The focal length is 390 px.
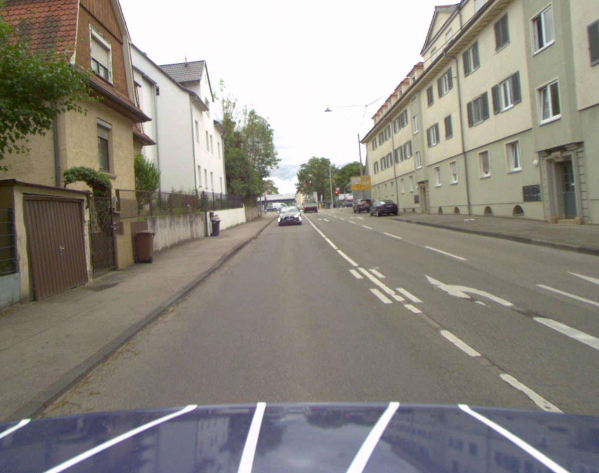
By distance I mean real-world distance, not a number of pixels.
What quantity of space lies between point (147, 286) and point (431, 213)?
26.5 metres

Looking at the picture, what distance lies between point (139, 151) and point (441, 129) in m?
19.8

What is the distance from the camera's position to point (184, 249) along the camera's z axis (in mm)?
14626

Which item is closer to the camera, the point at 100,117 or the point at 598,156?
the point at 100,117

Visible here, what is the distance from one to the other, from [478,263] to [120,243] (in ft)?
30.0

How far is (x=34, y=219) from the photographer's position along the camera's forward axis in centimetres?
676

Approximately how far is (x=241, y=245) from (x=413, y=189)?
2423cm

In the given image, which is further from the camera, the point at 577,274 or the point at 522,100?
the point at 522,100

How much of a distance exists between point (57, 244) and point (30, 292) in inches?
46.8

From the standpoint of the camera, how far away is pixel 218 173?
30747 millimetres

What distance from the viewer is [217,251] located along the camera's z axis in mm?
13673

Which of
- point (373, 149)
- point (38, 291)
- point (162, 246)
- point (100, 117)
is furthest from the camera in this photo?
point (373, 149)

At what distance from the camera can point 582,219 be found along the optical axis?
49.9 feet

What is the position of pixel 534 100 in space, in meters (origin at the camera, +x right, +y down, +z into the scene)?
(9.50, -5.61, 16.72)

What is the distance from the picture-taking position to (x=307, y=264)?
10.7 meters

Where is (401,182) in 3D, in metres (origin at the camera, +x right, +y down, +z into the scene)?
(9.60, -5.30, 38.73)

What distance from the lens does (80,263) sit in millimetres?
8245

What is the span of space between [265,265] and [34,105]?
6583 millimetres

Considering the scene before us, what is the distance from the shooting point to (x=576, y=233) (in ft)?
43.8

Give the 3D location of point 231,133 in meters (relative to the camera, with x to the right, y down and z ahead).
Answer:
(-7.43, -11.08, 40.95)

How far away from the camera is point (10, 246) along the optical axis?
19.9ft

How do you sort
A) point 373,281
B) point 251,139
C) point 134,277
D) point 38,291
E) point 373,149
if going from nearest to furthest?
point 38,291
point 373,281
point 134,277
point 251,139
point 373,149

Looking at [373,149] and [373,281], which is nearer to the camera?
[373,281]
